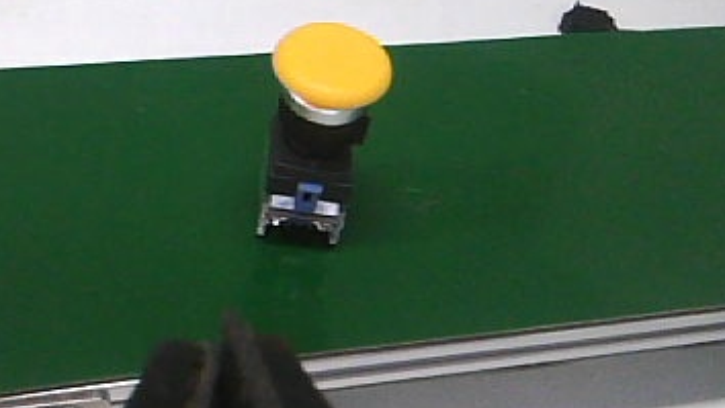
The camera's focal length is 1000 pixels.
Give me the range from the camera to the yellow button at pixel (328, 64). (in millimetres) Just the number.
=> 315
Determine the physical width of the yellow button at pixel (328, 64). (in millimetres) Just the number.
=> 37
